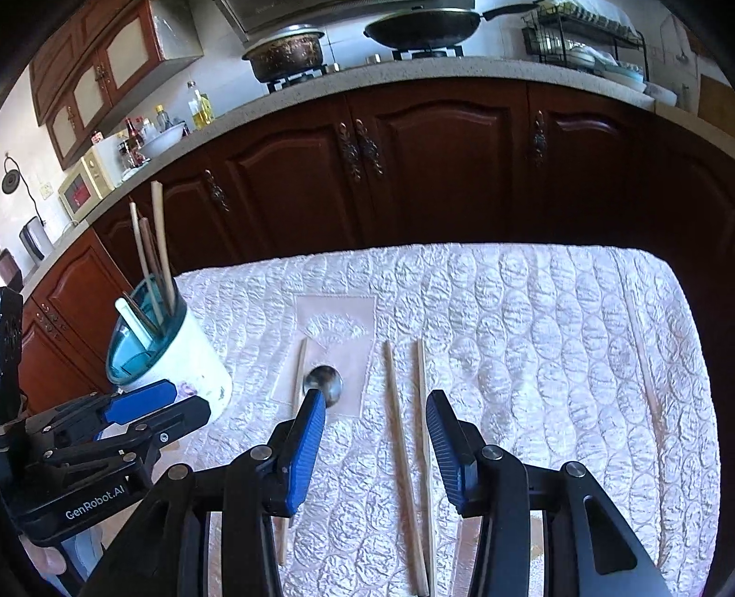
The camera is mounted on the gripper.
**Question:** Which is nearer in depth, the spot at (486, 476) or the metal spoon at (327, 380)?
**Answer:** the spot at (486, 476)

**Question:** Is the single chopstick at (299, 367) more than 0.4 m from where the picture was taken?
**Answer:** no

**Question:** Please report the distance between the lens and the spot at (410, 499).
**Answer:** 0.174 m

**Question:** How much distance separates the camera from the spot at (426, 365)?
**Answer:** 0.264 m

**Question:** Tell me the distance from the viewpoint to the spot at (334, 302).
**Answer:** 0.321 m

